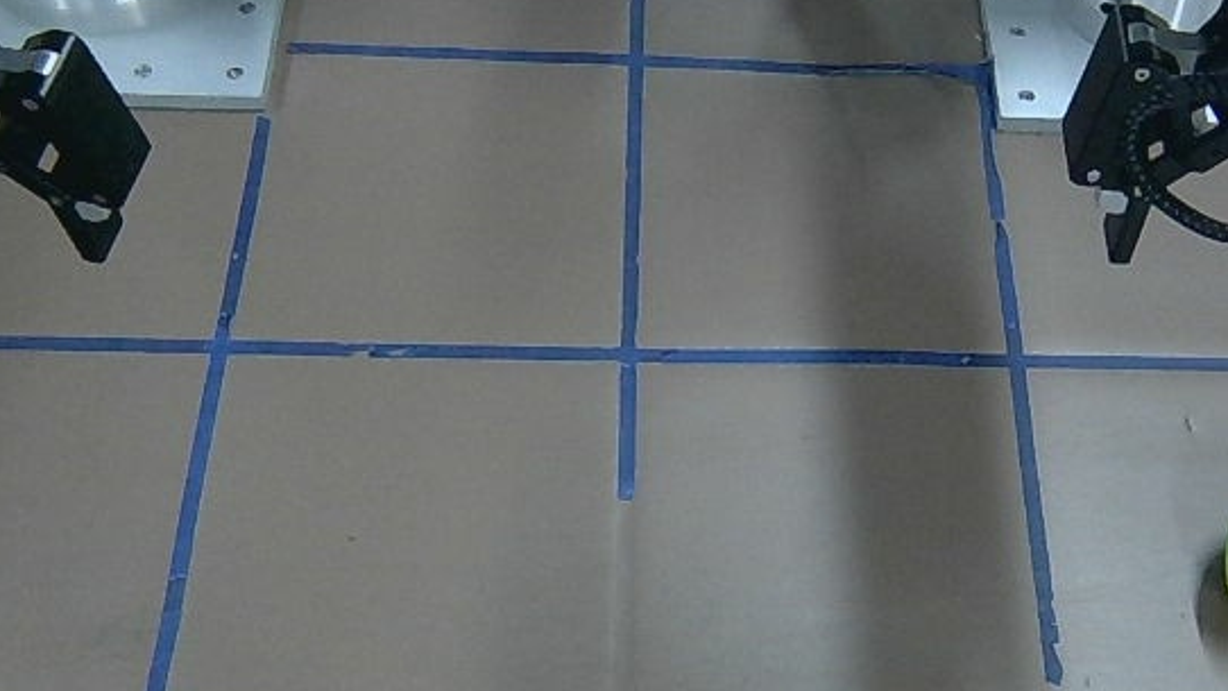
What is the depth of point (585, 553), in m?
0.899
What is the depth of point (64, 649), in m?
0.860
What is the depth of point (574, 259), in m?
1.001
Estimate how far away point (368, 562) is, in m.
0.895
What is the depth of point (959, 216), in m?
1.038
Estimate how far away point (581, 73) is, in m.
1.083
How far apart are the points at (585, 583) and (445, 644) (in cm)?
8.4
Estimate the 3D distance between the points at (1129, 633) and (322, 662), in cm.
44.8
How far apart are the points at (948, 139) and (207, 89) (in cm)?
49.6
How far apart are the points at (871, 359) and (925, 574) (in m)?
0.153
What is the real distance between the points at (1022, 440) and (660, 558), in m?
0.232
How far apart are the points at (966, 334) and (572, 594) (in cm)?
30.1
